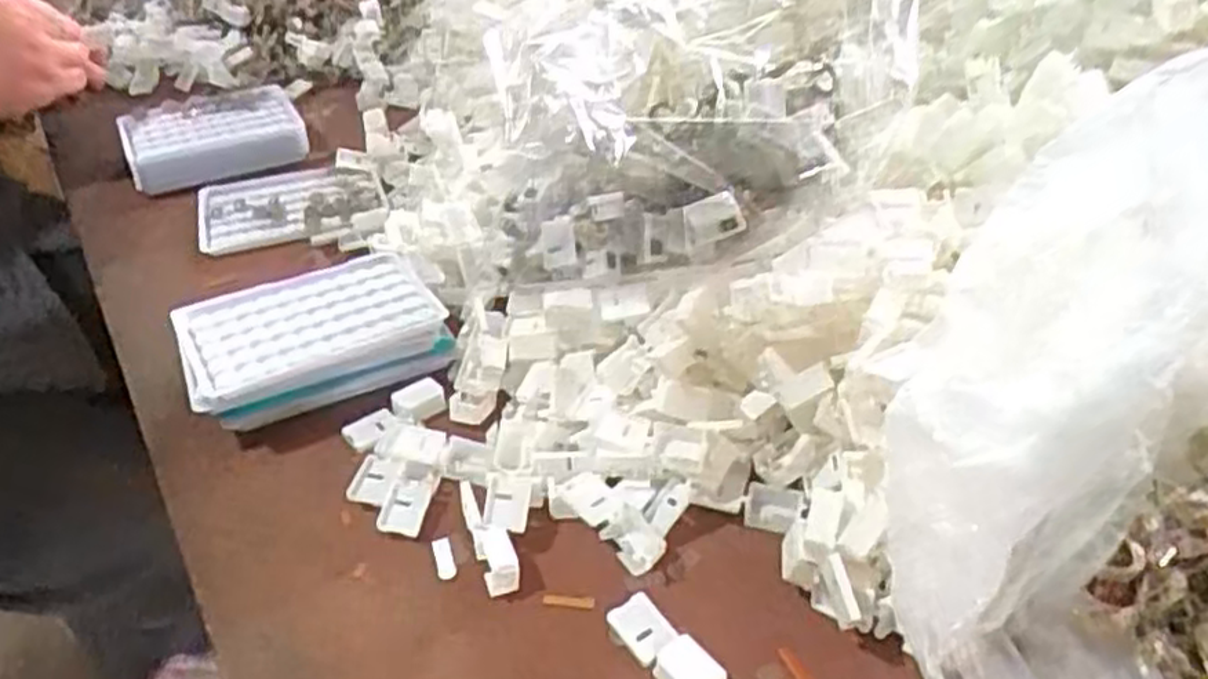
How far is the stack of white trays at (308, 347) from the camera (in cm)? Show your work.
Edges: (183, 378), (445, 306)
True span ≈ 15.3 cm
Span in pixels = sqrt((445 - 183)^2 + (378 - 306)^2) = 272 px
Focal length ≈ 920 px
Distance = focal length * true span / span in pixels = 920 * 15.3 / 272 = 51.8 cm
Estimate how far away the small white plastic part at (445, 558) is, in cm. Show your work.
Edges: (441, 538), (448, 580)
True span ≈ 1.9 cm
Span in pixels = sqrt((448 - 441)^2 + (580 - 538)^2) = 43 px
Distance = focal length * true span / span in pixels = 920 * 1.9 / 43 = 40.7 cm
